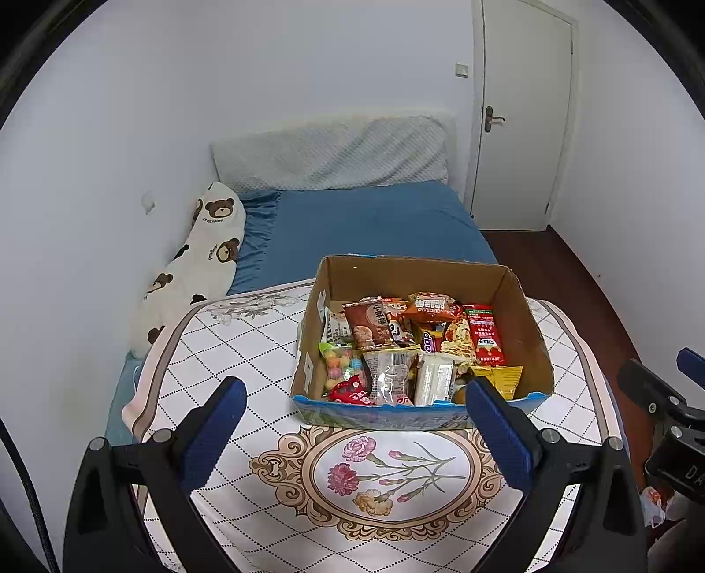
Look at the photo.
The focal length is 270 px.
**Question:** quick q: point (262, 173) under 100 in from the cam? Yes or no?
**Answer:** yes

**Question:** depth from camera for point (269, 415)
Use inches.
**Answer:** 13.6 in

**Question:** Are the camera and point (349, 265) separated by more than 7 in? Yes or no?
**Answer:** yes

**Question:** Next: point (530, 262) or point (392, 446), which is closer to the camera?
**Answer:** point (392, 446)

**Question:** i need the depth for point (437, 322)
Use inches.
**Answer:** 16.5 in

**Question:** Please determine how far apart point (317, 199) and point (262, 173) are. Use inches.
**Answer:** 15.3 in

**Question:** the camera and point (317, 199) less than 30 in apart? Yes or no?
**Answer:** no

**Question:** what is distance between point (530, 262) and point (437, 322)
Use inches.
**Answer:** 64.5 in

